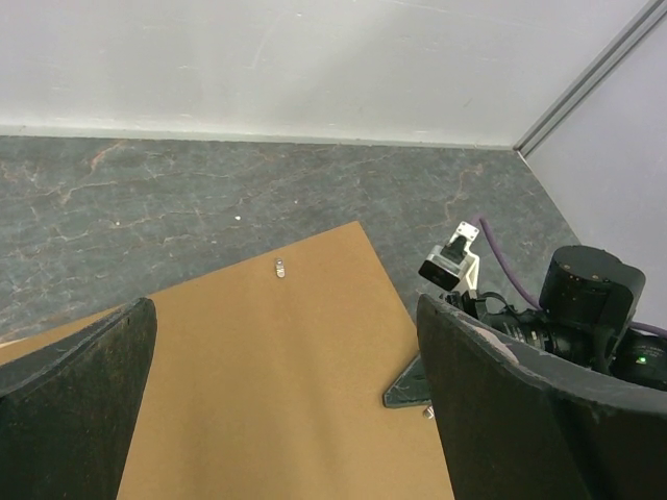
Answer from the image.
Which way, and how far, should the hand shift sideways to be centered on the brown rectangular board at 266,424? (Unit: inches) 0.8 inches left
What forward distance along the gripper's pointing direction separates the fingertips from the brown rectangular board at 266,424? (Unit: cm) 5.9 centimetres
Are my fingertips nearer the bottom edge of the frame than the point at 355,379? no
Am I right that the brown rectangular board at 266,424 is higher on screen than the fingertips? no
